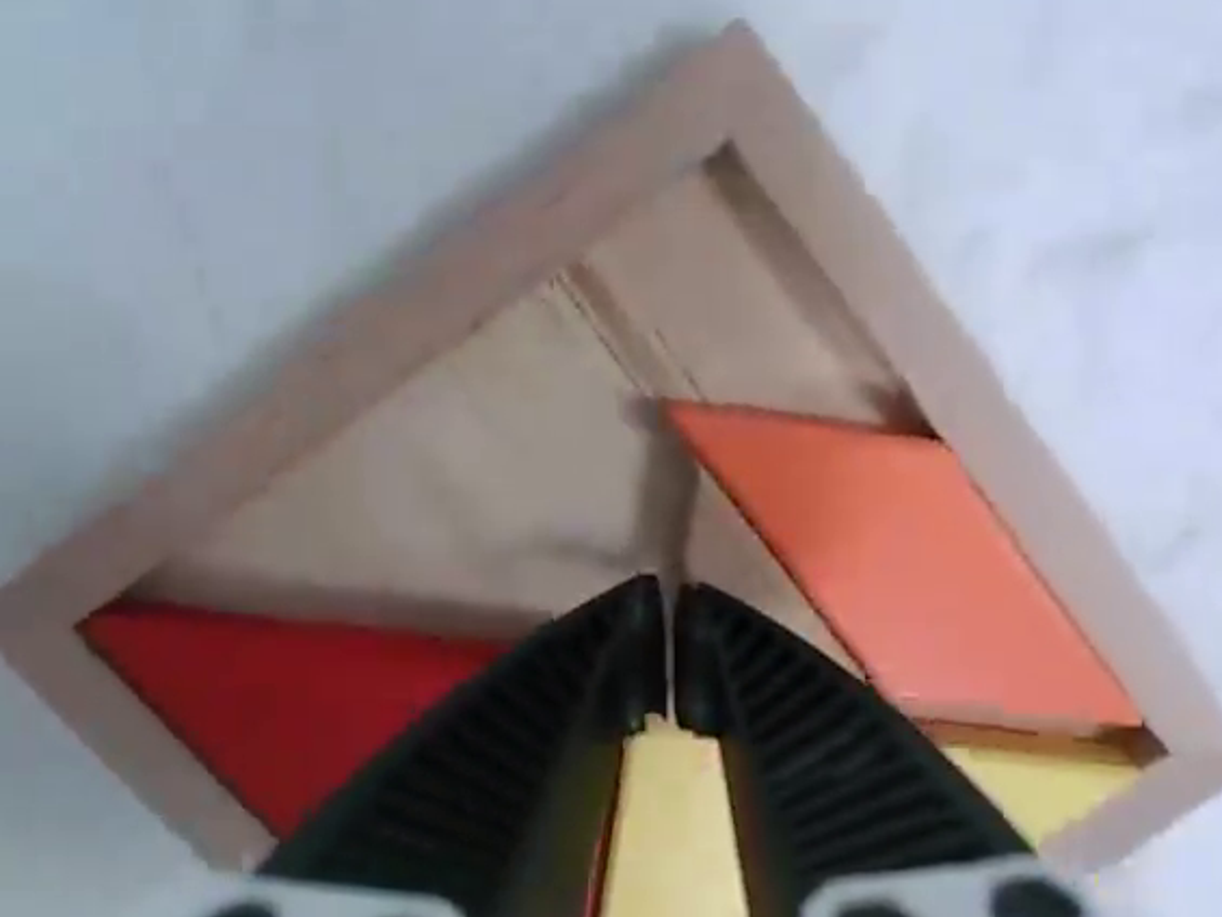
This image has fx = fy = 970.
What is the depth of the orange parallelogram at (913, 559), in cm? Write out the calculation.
Actual size ≈ 2.5 cm
Edge pixels: (828, 625), (988, 502)
Size in pixels = sqrt((988 - 828)^2 + (625 - 502)^2) = 202 px
Distance = focal length * actual size / size in pixels = 970 * 2.5 / 202 = 12.0 cm
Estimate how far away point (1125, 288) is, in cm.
12.1
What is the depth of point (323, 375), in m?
0.115
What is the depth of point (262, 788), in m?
0.127
